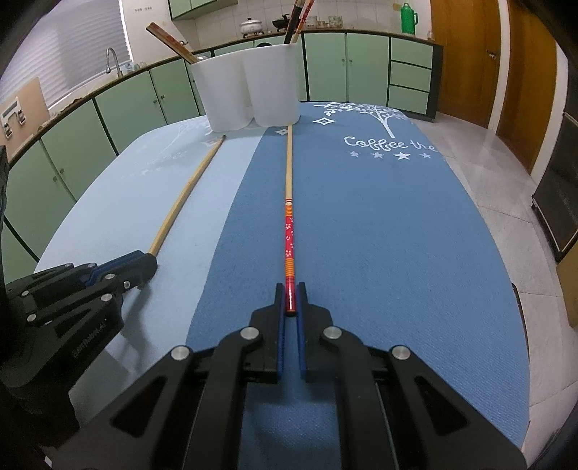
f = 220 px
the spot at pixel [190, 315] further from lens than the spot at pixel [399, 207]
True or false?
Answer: false
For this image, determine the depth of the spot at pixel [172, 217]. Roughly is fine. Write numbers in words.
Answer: one hundred eighty-two millimetres
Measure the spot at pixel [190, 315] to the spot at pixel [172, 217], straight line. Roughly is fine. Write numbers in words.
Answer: one hundred millimetres
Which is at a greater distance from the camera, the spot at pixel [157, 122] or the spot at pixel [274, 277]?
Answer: the spot at pixel [157, 122]
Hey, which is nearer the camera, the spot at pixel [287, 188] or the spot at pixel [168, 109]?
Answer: the spot at pixel [287, 188]
